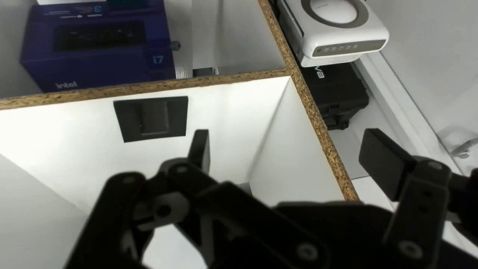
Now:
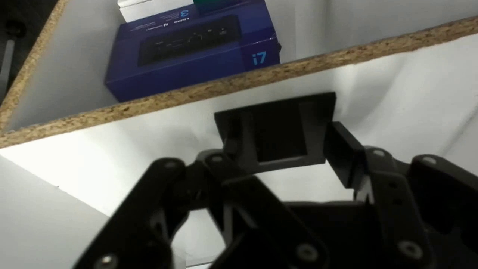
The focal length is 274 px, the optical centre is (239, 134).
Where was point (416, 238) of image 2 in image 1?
on the gripper
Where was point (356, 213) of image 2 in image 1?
on the gripper
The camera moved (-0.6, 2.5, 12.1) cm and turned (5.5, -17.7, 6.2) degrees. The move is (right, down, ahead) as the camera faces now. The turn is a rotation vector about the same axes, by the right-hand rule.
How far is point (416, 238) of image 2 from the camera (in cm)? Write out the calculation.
Same point in image 1: it moves with the camera, so can't triangulate
Estimated depth ≈ 7.3 cm
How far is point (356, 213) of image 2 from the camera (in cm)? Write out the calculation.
Same point in image 1: it moves with the camera, so can't triangulate
Estimated depth ≈ 9.2 cm
